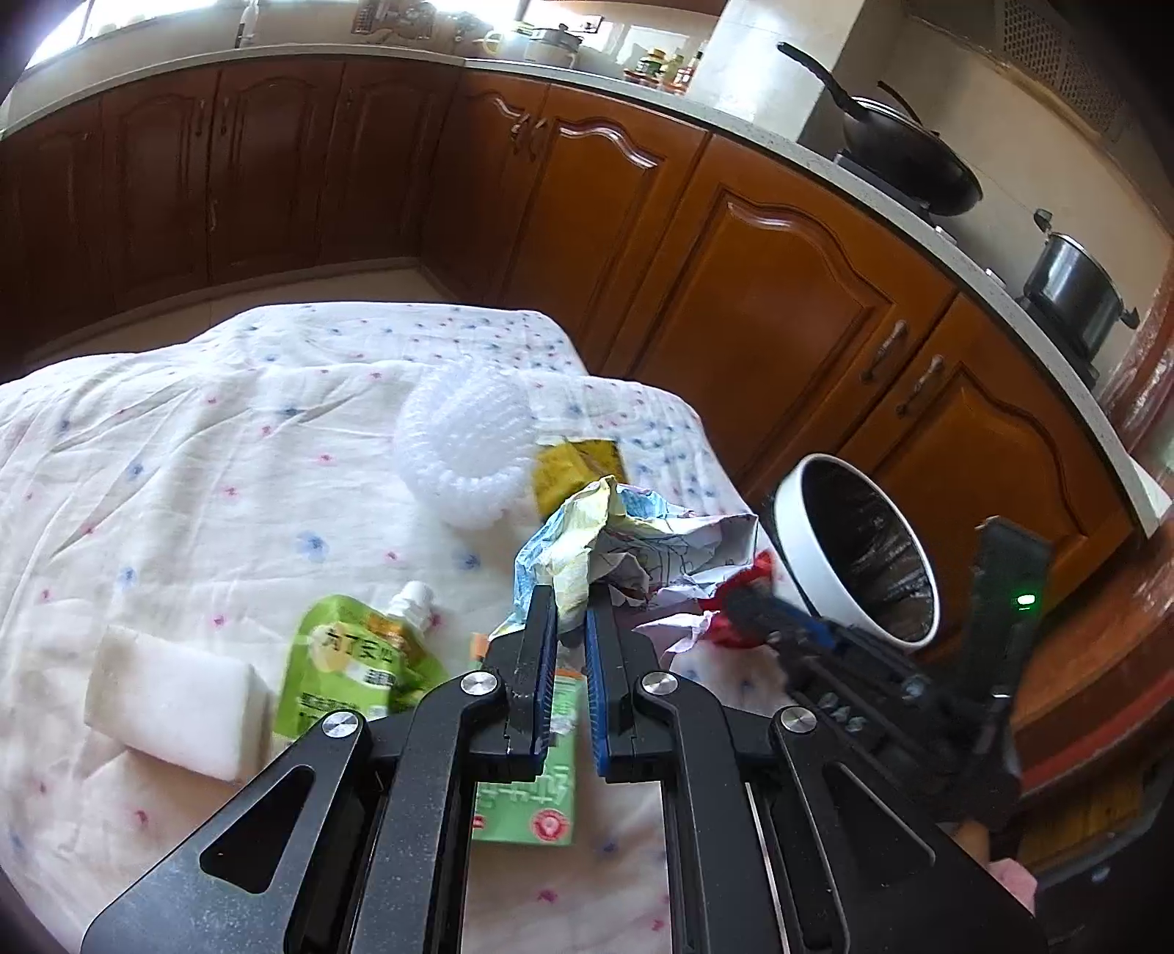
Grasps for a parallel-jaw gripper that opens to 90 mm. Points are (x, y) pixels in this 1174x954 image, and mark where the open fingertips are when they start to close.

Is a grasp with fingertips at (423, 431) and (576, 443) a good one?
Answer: No

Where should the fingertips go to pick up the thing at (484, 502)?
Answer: [[377, 432], [548, 469]]

